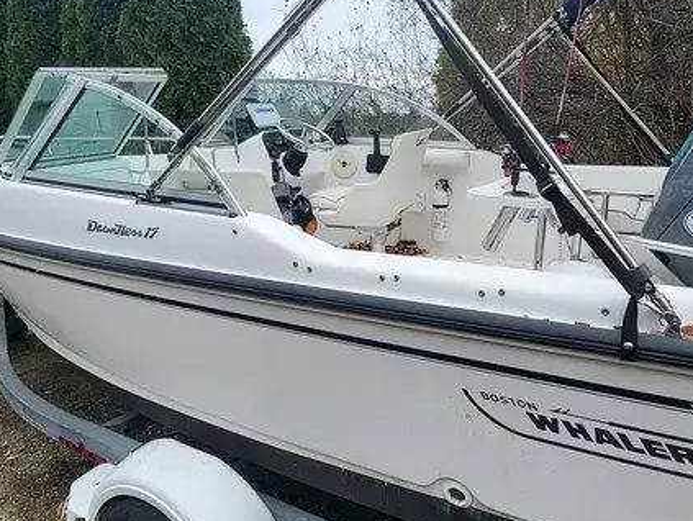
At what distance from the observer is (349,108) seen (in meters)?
4.15

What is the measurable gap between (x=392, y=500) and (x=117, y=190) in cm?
148

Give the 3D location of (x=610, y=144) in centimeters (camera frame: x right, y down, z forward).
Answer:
(185, -81, 483)

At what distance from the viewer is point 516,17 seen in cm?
529

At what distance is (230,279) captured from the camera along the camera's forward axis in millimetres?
2080

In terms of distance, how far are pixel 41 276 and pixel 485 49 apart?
13.2 feet

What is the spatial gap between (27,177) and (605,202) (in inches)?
93.0

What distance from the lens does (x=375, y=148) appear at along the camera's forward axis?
397 cm

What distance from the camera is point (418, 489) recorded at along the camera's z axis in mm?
1973

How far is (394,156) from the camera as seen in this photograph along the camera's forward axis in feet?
10.7

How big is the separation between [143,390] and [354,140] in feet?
7.09

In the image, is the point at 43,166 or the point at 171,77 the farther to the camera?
the point at 171,77

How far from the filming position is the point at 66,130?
2886 millimetres

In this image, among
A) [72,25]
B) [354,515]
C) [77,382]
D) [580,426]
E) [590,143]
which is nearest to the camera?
[580,426]

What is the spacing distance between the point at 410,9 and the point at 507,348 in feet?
15.4

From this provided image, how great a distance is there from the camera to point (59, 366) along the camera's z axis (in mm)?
4308

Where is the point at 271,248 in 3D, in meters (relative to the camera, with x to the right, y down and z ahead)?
(-0.22, -0.04, 2.02)

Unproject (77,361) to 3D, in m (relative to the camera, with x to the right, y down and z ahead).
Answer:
(-1.17, 0.44, 2.99)

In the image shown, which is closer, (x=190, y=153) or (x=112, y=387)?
(x=190, y=153)

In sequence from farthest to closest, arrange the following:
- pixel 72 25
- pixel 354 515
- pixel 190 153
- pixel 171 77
pixel 72 25, pixel 171 77, pixel 354 515, pixel 190 153

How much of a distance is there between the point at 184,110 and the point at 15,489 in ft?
14.1

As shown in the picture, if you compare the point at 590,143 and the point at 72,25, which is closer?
the point at 590,143

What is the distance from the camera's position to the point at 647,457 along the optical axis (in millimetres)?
1567
